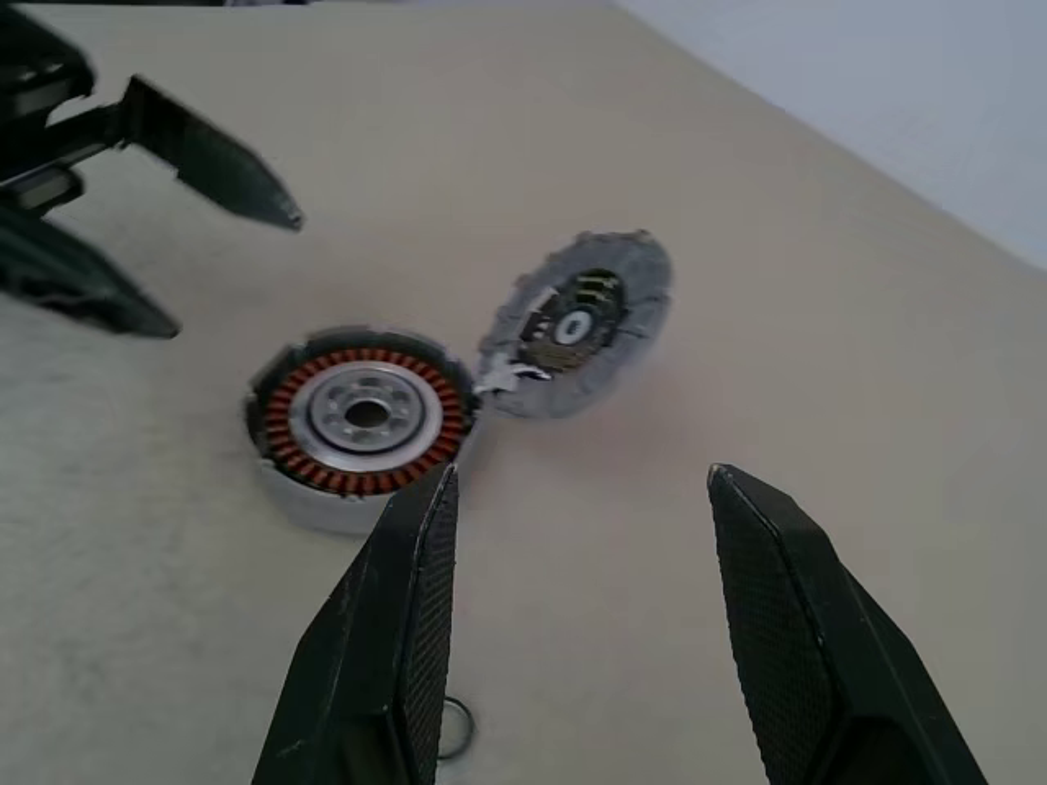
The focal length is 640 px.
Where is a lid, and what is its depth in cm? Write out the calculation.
Position in the image: (583, 318)
Opposite edges: (497, 408), (653, 238)
Size in the image = sqrt((653 - 497)^2 + (408 - 238)^2) = 231 px
True size ≈ 8.6 cm
Distance = focal length * true size / size in the image = 640 * 8.6 / 231 = 23.8 cm
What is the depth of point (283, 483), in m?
0.220
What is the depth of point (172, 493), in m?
0.229
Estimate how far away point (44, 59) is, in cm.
18.3
